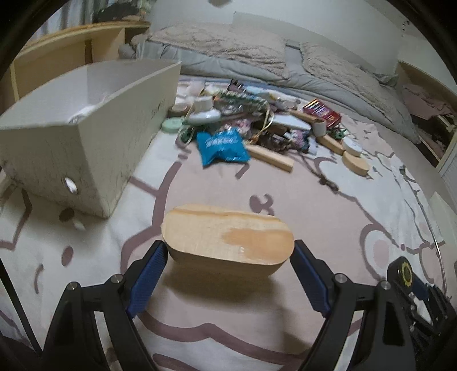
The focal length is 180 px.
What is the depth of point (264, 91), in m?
0.267
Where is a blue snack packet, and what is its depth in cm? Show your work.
Location: (221, 145)
Opposite edges: (198, 151), (243, 143)
Size in the image = √((243 − 198)² + (151 − 143)²) = 46 px
Actual size ≈ 6.4 cm
Depth = focal length × actual size ÷ size in the image = 180 × 6.4 ÷ 46 = 25.0 cm
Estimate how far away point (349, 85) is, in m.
0.636
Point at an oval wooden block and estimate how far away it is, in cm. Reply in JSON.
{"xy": [228, 238], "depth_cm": 10.1}
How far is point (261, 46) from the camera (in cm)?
61.1
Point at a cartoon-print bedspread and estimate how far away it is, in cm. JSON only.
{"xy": [328, 199], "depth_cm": 20.9}
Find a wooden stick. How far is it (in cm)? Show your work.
Location: (271, 158)
Opposite edges: (245, 147), (293, 167)
Size in the image = √((293 − 245)² + (167 − 147)²) = 52 px
Actual size ≈ 7.4 cm
Depth = focal length × actual size ÷ size in the image = 180 × 7.4 ÷ 52 = 25.6 cm
